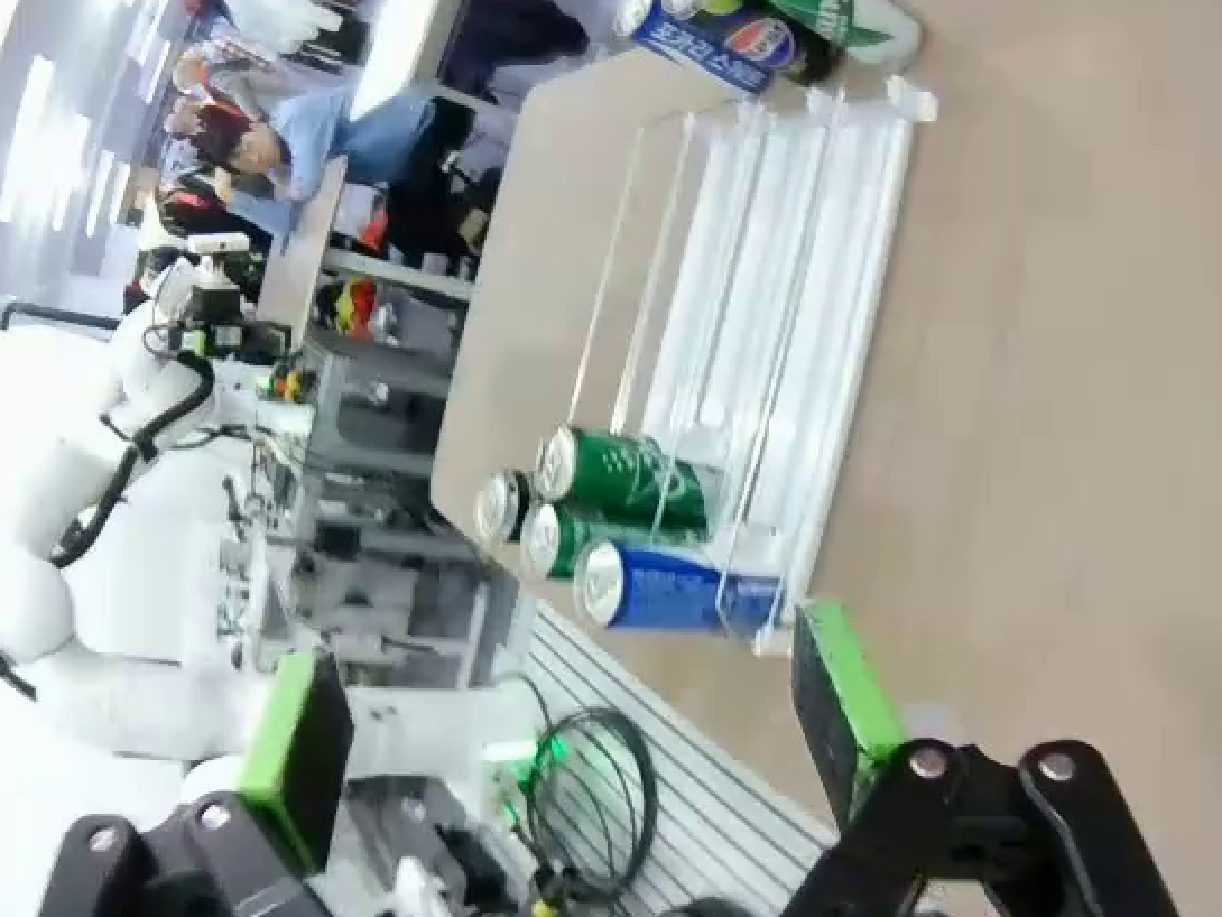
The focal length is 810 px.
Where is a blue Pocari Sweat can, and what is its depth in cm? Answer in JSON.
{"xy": [628, 586], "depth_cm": 45.6}
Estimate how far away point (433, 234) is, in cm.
288.8
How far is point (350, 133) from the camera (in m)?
2.38
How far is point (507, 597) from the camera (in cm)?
277.3
